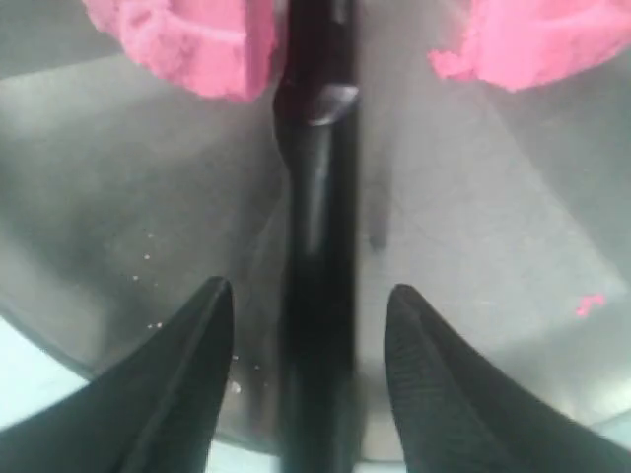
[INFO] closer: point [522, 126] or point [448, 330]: point [448, 330]
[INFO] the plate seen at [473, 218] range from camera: 127 millimetres
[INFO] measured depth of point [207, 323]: 95 millimetres
